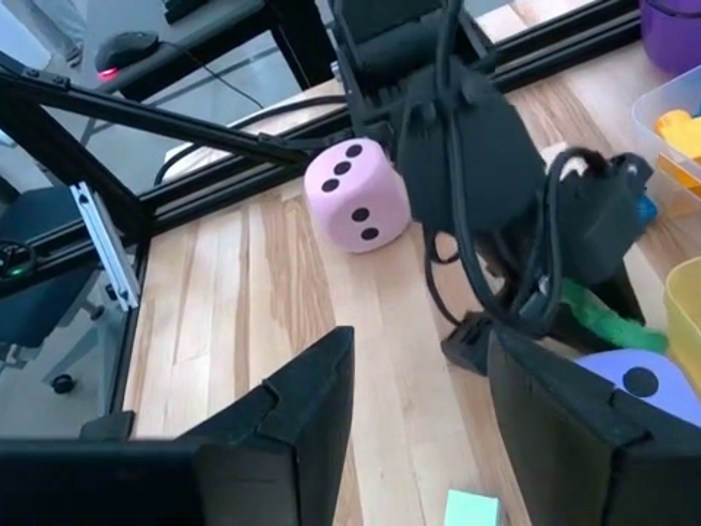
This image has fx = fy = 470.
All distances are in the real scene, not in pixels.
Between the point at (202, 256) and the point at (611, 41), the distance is 0.518 m.
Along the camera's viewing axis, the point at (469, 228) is 0.206 m out.
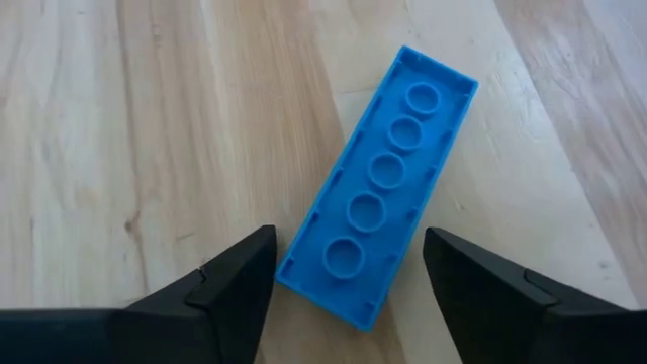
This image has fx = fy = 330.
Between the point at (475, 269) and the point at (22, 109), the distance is 0.142 m.
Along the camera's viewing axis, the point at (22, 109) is 0.103 m out.
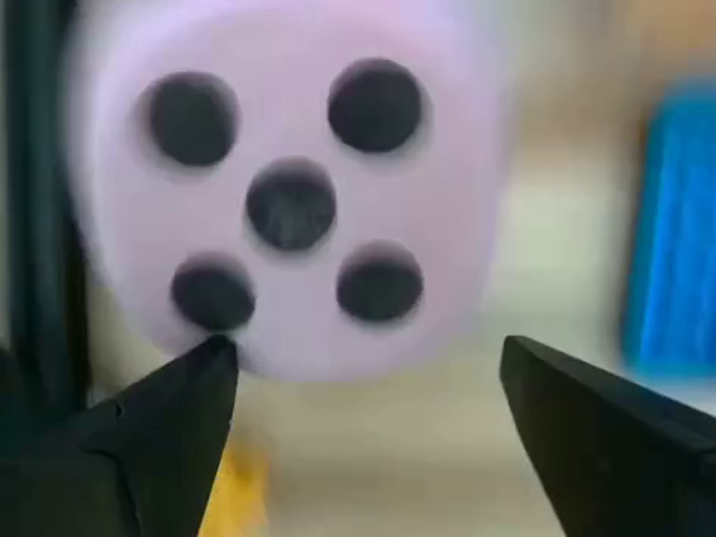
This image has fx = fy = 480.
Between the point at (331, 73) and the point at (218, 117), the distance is 0.023 m.
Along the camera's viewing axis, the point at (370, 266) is 0.104 m out.
